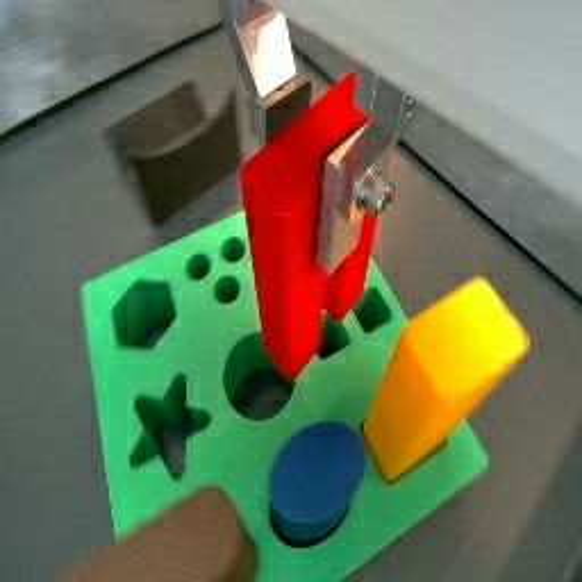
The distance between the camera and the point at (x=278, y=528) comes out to 212 mm.
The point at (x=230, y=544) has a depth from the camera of 123 mm.
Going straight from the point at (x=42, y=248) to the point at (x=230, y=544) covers 363 mm.
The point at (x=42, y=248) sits 376 mm from the camera.
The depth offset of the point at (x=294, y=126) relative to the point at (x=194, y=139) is -234 mm.
